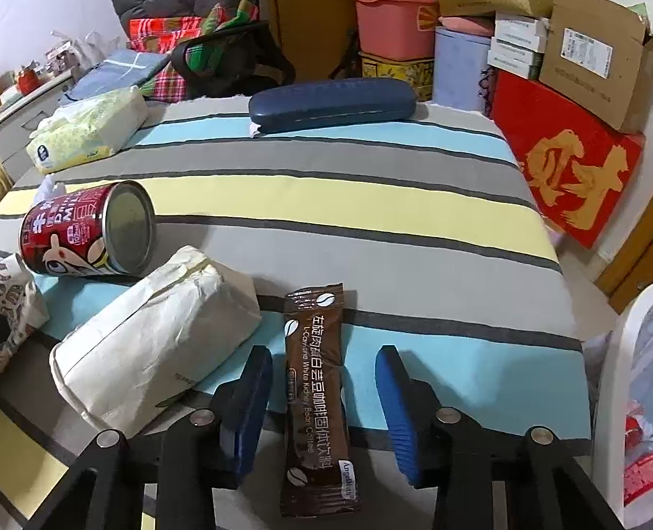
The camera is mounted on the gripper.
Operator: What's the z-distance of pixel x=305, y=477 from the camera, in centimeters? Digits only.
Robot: 8.7
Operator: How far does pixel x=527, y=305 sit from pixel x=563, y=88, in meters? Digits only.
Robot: 0.669
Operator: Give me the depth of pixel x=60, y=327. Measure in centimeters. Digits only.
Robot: 13.4
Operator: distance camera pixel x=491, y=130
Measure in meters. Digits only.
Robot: 0.253
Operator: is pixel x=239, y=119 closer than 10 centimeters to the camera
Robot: no
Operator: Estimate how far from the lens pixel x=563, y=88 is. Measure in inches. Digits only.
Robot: 18.6
